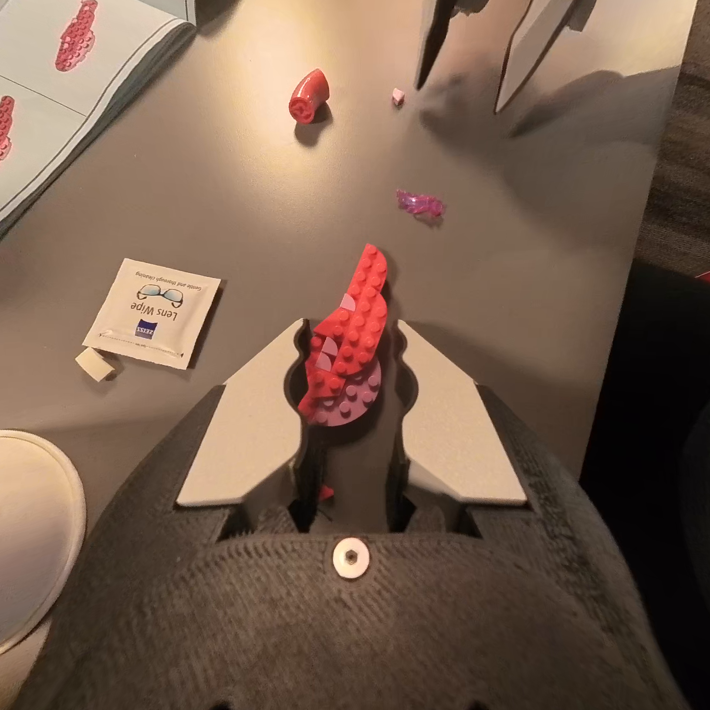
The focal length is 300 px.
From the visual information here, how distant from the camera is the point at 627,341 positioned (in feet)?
0.836

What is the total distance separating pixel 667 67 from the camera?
20.2cm

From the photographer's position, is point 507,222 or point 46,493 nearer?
point 46,493

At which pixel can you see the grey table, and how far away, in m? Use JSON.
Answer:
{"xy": [238, 200], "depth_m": 0.172}

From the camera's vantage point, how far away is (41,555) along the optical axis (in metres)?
0.118

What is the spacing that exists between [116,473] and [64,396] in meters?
0.046

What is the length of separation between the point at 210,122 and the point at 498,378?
227 mm

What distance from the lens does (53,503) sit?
124 mm

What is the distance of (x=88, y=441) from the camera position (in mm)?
138

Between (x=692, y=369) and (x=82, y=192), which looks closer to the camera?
(x=82, y=192)

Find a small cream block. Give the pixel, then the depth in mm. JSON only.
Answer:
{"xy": [94, 363], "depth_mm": 142}

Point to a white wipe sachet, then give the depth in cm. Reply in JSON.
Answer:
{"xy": [154, 313], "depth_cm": 15.1}

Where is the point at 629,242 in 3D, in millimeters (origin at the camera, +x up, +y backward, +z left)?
(64, -169, -156)

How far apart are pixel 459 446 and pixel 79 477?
0.536 ft

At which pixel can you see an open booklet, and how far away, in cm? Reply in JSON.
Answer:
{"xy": [57, 77], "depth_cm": 18.4}

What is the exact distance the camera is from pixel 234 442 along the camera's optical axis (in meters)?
0.075

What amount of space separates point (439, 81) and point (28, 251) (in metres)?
0.265

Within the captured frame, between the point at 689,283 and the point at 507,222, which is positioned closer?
the point at 507,222

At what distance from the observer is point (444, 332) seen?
0.155 metres

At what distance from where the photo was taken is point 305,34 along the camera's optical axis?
20.4cm

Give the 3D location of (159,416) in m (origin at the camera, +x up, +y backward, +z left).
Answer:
(-0.029, -0.141, 0.093)
